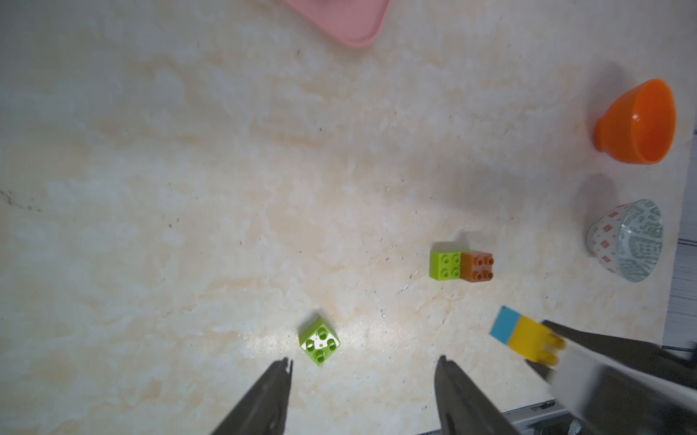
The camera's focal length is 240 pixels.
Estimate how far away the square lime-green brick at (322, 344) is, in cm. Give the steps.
True size ≈ 3.7 cm
Opposite edges: (307, 328), (331, 354)
Size in pixels = sqrt((331 - 307)^2 + (354 - 328)^2) = 35 px
Distance from the camera = focal length * true size / size in pixels = 240 * 3.7 / 35 = 25.4 cm
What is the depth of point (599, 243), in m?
0.369
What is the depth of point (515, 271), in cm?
35.9
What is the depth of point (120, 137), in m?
0.204
